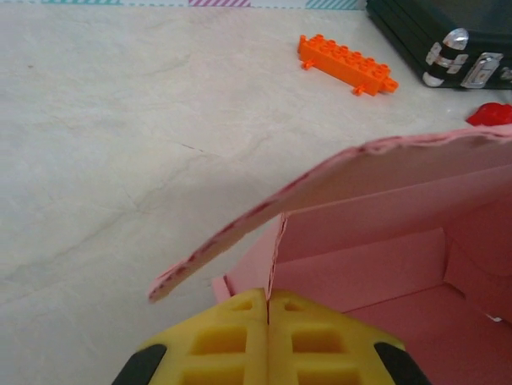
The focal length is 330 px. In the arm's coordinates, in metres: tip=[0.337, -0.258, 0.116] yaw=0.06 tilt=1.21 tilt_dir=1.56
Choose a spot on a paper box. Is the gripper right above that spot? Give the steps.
Paper box: pixel (370, 255)
Spot straight below the gripper: below the picture
Gap right in the picture ≈ 0.072 m
Gap up in the picture ≈ 0.061 m
Picture right, in the arm's axes = (cos(yaw), sin(yaw)) = (cos(0.06), sin(0.06)) = (0.998, 0.060)
Picture up, in the arm's axes = (-sin(yaw), cos(yaw)) = (-0.060, 0.998)
Move = gap right × picture right + gap up × picture up = 0.072 × (0.998, 0.060) + 0.061 × (-0.060, 0.998) = (0.068, 0.065) m
Target = tip + move = (0.337, -0.258) + (0.068, 0.065) = (0.405, -0.193) m
Length of the move = √(0.068² + 0.065²) = 0.094 m
Lined up (within 0.02 m)? 0.094 ≥ 0.02, so no
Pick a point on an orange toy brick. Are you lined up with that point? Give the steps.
Orange toy brick: pixel (368, 77)
Spot straight below the gripper: below the picture
Gap right in the picture ≈ 0.120 m
Gap up in the picture ≈ 0.275 m
Picture right, in the arm's axes = (cos(yaw), sin(yaw)) = (cos(0.06), sin(0.06)) = (0.998, 0.060)
Picture up, in the arm's axes = (-sin(yaw), cos(yaw)) = (-0.060, 0.998)
Move = gap right × picture right + gap up × picture up = 0.120 × (0.998, 0.060) + 0.275 × (-0.060, 0.998) = (0.103, 0.282) m
Target = tip + move = (0.337, -0.258) + (0.103, 0.282) = (0.440, 0.024) m
Length of the move = √(0.103² + 0.282²) = 0.300 m
Lined up (within 0.02 m)? 0.300 ≥ 0.02, so no
